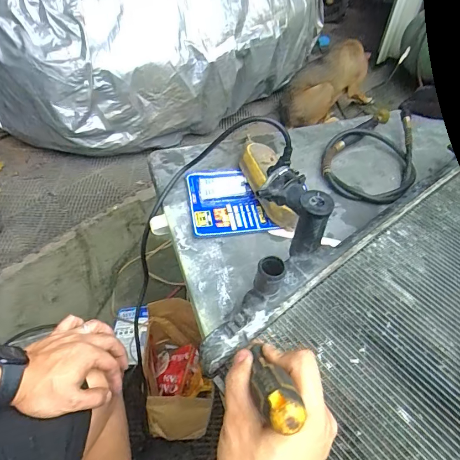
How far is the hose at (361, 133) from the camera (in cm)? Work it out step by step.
Edges: (320, 170), (416, 170)
Physical size ≈ 17.0 cm
Size in pixels = 416 - 320 = 96 px
Focal length ≈ 380 px
Distance = focal length × physical size / size in pixels = 380 × 17.0 / 96 = 67.3 cm
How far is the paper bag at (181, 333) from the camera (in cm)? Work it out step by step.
Edges: (172, 298), (183, 440)
Physical size ≈ 33.6 cm
Size in pixels = √((183 - 172)² + (440 - 298)²) = 142 px
Distance = focal length × physical size / size in pixels = 380 × 33.6 / 142 = 89.9 cm
